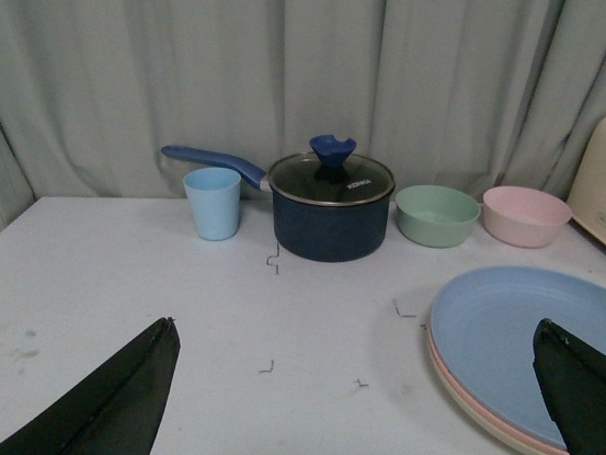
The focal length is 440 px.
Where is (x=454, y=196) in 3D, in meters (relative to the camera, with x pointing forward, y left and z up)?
(0.663, -0.230, 0.047)

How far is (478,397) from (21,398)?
39.5 cm

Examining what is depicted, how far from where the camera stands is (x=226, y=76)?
586 mm

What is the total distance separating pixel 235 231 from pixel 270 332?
0.210 m

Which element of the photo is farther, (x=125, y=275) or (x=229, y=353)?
(x=125, y=275)

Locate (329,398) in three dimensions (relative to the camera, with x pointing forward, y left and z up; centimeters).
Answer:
(38.8, -2.3, -15.2)

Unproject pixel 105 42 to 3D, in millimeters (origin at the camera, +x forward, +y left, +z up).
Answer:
(553, 250, 235)

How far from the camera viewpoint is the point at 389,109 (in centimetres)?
60.9

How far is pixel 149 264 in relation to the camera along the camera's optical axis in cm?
56.6

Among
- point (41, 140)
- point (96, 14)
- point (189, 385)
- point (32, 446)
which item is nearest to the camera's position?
point (32, 446)

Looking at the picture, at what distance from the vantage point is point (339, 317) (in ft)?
1.580

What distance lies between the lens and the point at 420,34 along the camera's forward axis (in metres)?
0.552

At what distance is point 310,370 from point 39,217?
0.507 m

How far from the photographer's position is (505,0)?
1.789ft

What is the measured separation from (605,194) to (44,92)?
789 mm

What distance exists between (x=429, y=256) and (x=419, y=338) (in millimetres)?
164

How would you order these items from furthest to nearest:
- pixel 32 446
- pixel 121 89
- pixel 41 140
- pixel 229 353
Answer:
1. pixel 41 140
2. pixel 121 89
3. pixel 229 353
4. pixel 32 446

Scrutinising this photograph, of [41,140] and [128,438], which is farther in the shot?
[41,140]

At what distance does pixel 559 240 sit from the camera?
628 mm

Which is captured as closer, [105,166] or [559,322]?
[559,322]

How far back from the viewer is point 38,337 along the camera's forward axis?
0.454 m

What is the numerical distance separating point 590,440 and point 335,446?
299mm

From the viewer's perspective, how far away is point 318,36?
551 mm
